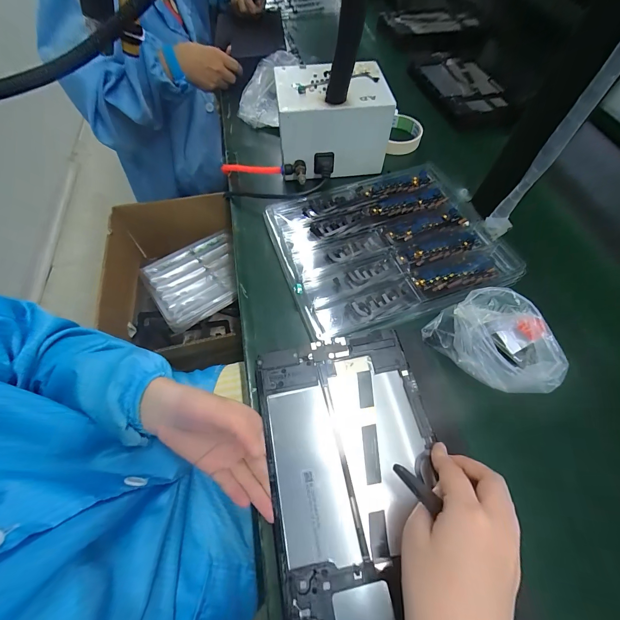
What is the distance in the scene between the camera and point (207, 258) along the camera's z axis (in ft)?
2.391

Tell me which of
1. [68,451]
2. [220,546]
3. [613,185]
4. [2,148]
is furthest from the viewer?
[2,148]

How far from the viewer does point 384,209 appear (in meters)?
0.408

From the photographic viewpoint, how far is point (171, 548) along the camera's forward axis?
11.88 inches

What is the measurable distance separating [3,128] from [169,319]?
1289 millimetres

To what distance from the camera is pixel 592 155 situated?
47.9cm

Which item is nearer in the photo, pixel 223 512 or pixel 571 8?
pixel 223 512

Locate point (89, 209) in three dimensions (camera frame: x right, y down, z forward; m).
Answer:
(-1.080, -0.490, 1.415)

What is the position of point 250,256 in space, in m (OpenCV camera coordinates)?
(-0.082, -0.074, 0.399)

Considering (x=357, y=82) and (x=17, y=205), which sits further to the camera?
(x=17, y=205)

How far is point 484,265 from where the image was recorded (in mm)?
367

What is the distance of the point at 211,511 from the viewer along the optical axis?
13.65 inches

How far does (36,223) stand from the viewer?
1278 millimetres

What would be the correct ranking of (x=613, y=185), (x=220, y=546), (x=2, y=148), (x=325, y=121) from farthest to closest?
1. (x=2, y=148)
2. (x=613, y=185)
3. (x=325, y=121)
4. (x=220, y=546)

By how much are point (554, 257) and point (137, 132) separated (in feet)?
2.905

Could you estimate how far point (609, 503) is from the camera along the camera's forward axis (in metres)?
0.259

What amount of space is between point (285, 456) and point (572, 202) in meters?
0.575

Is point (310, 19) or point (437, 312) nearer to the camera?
point (437, 312)

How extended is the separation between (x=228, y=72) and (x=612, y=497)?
842 mm

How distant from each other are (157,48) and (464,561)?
79.1 cm

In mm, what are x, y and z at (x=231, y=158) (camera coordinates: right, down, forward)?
(-137, -265, 506)

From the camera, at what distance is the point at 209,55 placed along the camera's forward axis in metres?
0.555

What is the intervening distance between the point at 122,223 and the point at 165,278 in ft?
0.619
